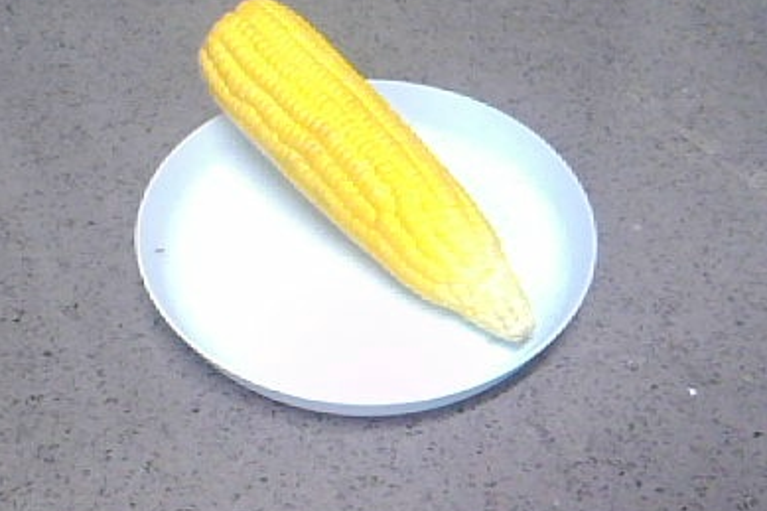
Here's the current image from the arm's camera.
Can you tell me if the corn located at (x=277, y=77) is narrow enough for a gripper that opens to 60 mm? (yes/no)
yes

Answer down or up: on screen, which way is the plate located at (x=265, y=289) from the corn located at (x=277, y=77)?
down

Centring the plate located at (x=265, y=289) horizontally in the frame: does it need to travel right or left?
right

